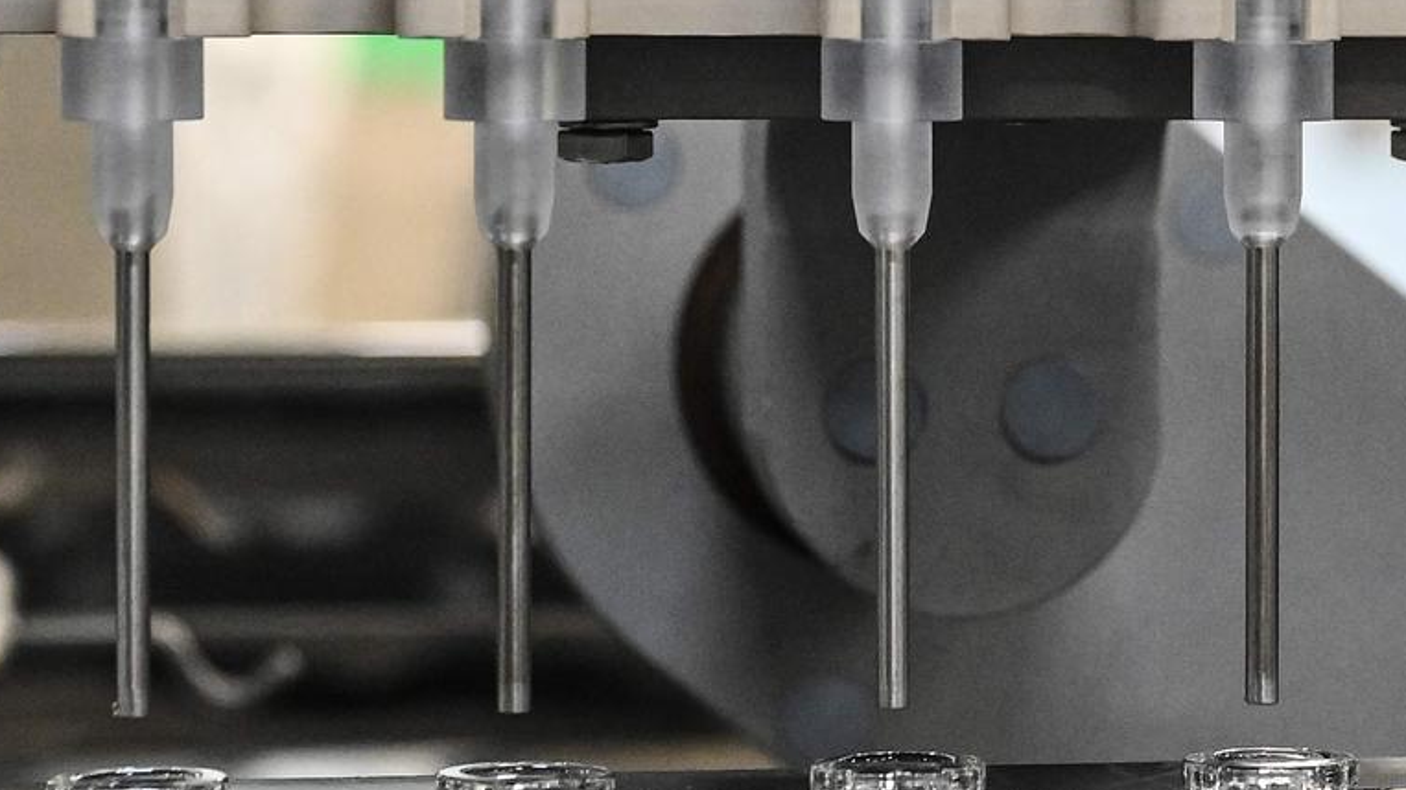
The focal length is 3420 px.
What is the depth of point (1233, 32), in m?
0.379
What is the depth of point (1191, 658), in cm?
55.0
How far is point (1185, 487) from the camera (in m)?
0.553
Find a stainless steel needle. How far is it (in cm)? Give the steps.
Pixel: (894, 477)
Endpoints: (894, 247), (894, 708)
Apparent size = 708 - 247 = 461 px
Actual size: about 5.1 cm
Depth = focal length * actual size / apparent size = 3420 * 5.1 / 461 = 37.8 cm
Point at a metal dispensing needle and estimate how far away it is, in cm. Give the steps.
Pixel: (135, 479)
Endpoints: (131, 249), (135, 717)
Apparent size = sqrt((135 - 131)^2 + (717 - 249)^2) = 468 px
Actual size: about 5.2 cm
Depth = focal length * actual size / apparent size = 3420 * 5.2 / 468 = 38.0 cm
